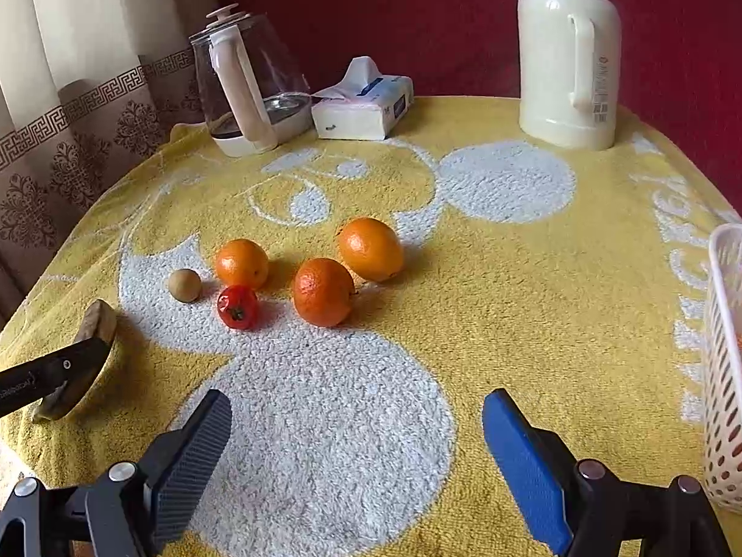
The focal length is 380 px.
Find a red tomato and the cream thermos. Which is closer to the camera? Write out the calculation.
Red tomato: pixel (237, 306), depth ≈ 22.5 cm
Cream thermos: pixel (568, 49), depth ≈ 26.8 cm
Comparison: 22.5 < 26.8
Closer: red tomato
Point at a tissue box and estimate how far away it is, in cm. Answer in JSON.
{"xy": [360, 106], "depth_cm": 39.0}
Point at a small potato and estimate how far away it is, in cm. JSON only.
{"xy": [184, 284], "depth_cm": 25.7}
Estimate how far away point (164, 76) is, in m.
0.73
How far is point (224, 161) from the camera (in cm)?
45.5
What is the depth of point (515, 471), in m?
0.09
